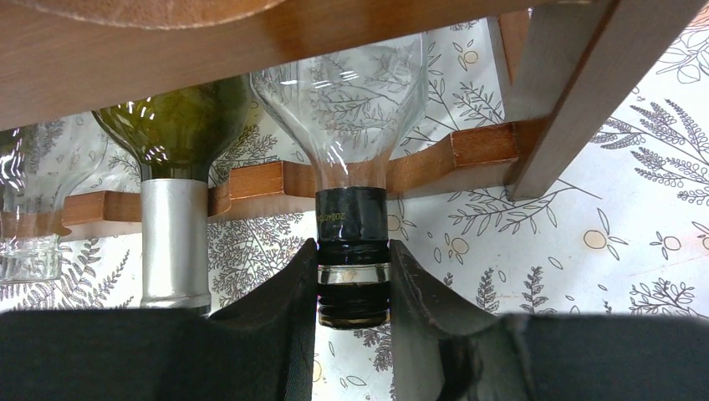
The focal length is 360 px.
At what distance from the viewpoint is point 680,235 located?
0.478 ft

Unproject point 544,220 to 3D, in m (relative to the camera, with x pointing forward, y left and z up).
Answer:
(0.160, -0.083, -0.007)

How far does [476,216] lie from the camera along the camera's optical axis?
0.168 m

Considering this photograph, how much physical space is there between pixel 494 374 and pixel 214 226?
0.191 metres

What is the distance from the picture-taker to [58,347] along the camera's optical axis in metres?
0.032

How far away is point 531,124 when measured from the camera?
0.353 feet

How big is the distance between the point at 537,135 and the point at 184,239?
14.7 cm

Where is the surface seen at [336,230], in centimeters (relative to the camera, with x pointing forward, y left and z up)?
(13.4, 0.8, -1.0)

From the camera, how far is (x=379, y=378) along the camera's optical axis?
16.2 centimetres

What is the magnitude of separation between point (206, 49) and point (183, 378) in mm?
57

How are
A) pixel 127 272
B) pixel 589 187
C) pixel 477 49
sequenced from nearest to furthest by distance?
pixel 589 187 → pixel 477 49 → pixel 127 272

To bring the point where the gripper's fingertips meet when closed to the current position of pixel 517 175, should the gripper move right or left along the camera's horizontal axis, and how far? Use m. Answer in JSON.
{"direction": "right", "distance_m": 0.062}

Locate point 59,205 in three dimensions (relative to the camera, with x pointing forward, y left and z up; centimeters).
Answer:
(20.2, 16.9, -0.1)

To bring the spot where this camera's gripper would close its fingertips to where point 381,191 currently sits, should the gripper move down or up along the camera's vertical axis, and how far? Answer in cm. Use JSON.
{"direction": "up", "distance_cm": 2.3}

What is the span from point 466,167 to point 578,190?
0.207 ft

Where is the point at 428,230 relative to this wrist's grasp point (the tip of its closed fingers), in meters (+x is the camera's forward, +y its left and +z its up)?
(0.023, -0.034, 0.006)

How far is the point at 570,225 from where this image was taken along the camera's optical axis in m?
0.157

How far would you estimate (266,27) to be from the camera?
6.3cm

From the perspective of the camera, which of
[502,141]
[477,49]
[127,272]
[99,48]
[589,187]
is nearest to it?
[99,48]

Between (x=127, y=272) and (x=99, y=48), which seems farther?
(x=127, y=272)

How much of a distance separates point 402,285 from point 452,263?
2.92 inches

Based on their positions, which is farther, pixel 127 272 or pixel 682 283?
pixel 127 272

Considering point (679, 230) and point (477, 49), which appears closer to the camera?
point (679, 230)

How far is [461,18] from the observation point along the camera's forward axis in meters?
0.065

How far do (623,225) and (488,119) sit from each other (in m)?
0.075

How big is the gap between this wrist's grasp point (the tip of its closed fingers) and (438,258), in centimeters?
4.3

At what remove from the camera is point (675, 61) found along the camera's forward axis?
16.3 cm
